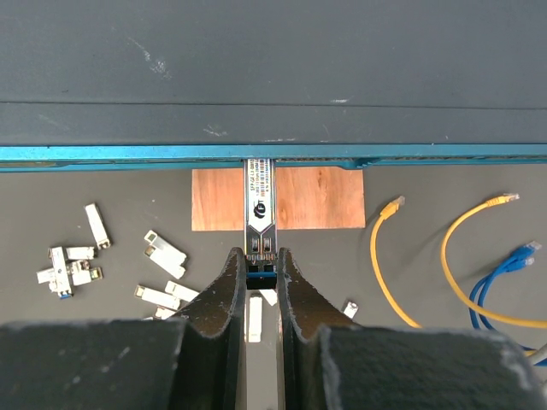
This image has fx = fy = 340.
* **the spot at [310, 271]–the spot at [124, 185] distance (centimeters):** 25.8
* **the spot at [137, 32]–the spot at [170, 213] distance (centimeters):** 31.2
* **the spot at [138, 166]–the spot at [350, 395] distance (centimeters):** 15.0
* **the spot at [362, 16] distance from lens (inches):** 5.5
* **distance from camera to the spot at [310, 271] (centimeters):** 43.3
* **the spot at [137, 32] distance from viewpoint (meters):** 0.124
